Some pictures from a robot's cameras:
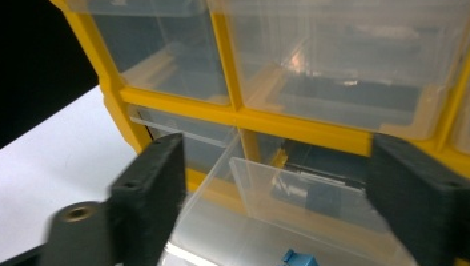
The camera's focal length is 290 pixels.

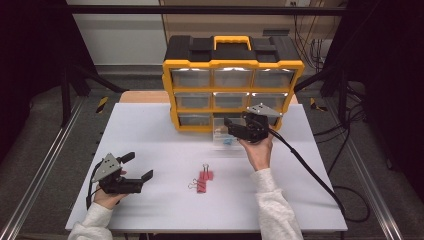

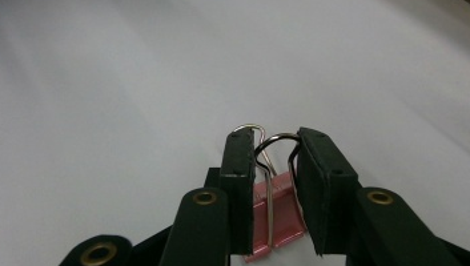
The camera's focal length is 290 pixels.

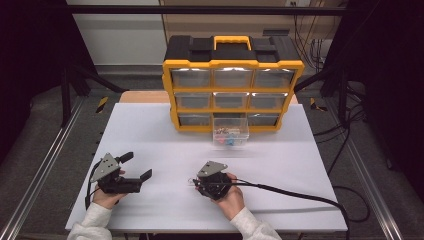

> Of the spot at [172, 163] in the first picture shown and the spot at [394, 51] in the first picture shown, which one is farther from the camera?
the spot at [394, 51] in the first picture shown
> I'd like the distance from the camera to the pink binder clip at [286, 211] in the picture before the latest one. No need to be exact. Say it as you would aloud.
four inches
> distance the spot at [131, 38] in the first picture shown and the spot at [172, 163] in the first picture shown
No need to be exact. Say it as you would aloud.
six inches
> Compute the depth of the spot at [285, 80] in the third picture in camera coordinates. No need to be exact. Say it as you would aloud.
seven inches
